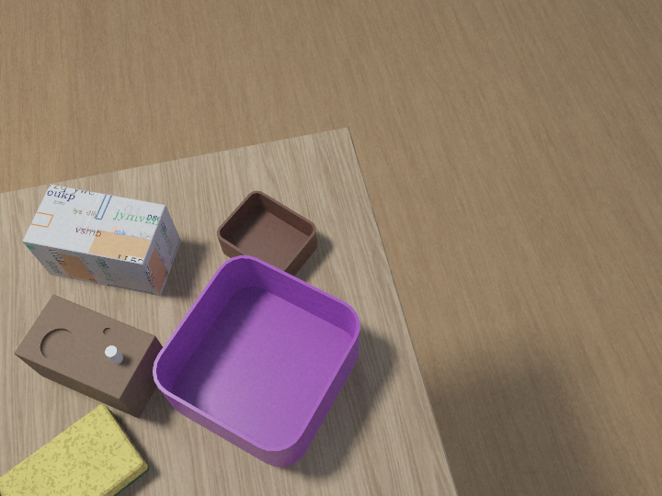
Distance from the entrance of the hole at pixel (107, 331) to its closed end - 0.003 metres
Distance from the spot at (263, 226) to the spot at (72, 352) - 0.244 metres
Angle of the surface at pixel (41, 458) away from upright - 90 deg
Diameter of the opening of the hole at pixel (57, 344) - 0.031 metres
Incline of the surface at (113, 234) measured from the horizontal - 0 deg
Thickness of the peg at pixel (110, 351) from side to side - 0.011 metres
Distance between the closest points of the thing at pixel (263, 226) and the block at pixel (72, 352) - 0.125 metres
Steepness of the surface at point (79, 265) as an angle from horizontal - 90 deg
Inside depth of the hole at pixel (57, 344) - 0.005 metres
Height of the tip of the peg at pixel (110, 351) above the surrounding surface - 0.020 metres
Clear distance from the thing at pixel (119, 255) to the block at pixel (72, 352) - 0.045 metres
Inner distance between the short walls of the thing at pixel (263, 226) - 0.083 metres
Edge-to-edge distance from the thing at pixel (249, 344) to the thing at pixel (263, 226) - 0.006 metres
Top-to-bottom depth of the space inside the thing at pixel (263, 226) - 0.031 metres
